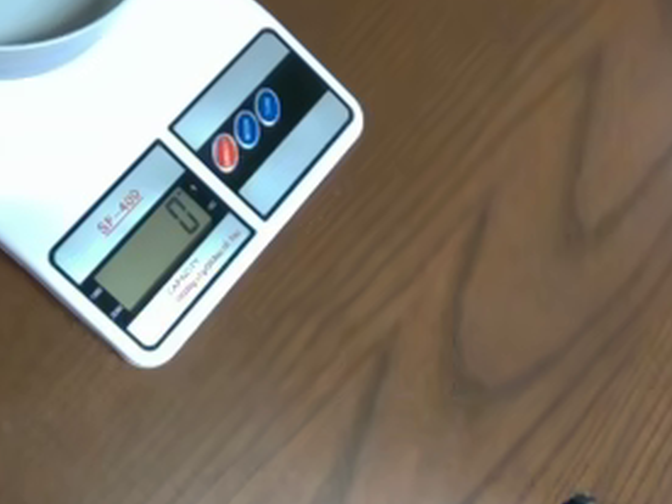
distance camera the spot at pixel (390, 342)
1) 15.4 cm
2) 23.2 cm
3) 34.9 cm
-> 3)
Camera-to-scale at (205, 188) range?
1) 56.3 cm
2) 31.9 cm
3) 10.2 cm
4) 18.0 cm
-> 2)
Distance from camera to the spot at pixel (105, 110): does it exceed 13 cm?
1) Yes
2) No
-> 1)
